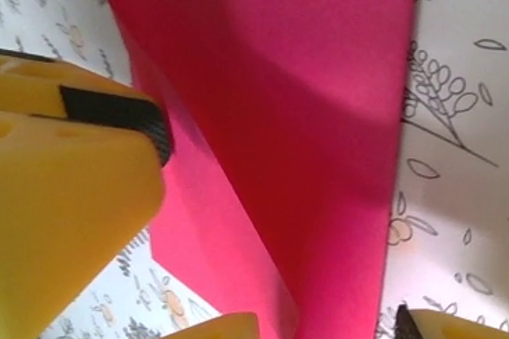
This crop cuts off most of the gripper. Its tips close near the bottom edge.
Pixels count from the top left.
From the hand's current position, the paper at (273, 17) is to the left.
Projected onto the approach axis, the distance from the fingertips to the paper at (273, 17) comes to 39 millimetres.
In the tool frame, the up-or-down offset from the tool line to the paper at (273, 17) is 46 millimetres up.
